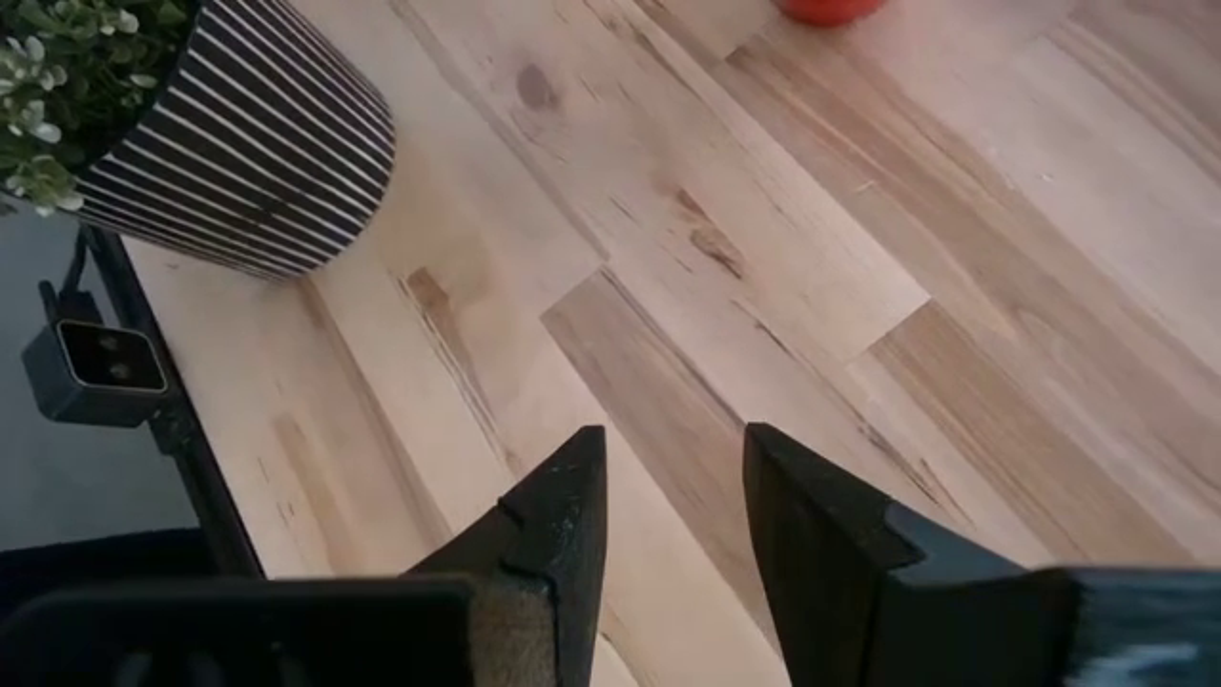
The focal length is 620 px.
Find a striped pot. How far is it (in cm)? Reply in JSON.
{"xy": [243, 178], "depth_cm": 25.6}
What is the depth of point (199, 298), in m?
0.35
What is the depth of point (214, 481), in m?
0.32
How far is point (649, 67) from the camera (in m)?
0.30
